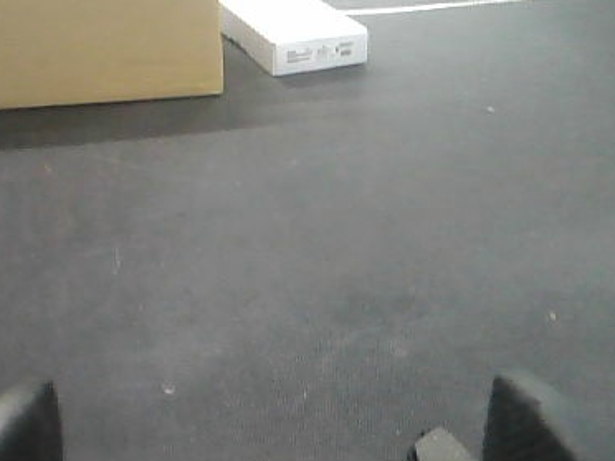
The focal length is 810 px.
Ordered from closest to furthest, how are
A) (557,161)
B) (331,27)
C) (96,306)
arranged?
1. (96,306)
2. (557,161)
3. (331,27)

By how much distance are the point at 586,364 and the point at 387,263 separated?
17.4cm

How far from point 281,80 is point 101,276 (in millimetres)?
501

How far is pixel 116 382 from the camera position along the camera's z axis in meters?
0.529

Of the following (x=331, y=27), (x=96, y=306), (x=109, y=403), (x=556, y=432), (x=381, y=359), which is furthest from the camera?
(x=331, y=27)

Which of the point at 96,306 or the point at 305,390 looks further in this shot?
the point at 96,306

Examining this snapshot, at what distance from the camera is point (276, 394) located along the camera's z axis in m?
0.518

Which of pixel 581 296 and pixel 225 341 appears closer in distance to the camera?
pixel 225 341

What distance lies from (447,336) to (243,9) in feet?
2.483

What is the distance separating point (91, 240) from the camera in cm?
69.3

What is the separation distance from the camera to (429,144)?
0.870m

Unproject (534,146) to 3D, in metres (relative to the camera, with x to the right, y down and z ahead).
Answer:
(0.237, -0.088, 0.864)

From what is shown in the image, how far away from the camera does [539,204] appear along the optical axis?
751 mm

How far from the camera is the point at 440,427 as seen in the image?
0.494 m

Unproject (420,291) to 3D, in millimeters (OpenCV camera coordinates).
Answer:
(85, 46, 621)

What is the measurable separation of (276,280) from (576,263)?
0.781ft

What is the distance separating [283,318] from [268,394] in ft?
0.279

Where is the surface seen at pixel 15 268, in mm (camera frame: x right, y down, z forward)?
(-236, 31, 652)

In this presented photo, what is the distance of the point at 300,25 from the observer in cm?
111.5

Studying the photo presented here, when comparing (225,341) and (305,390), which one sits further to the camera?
(225,341)

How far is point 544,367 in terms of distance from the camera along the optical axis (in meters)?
0.542

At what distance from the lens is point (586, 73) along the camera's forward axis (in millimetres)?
1075

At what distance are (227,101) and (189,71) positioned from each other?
2.28 inches
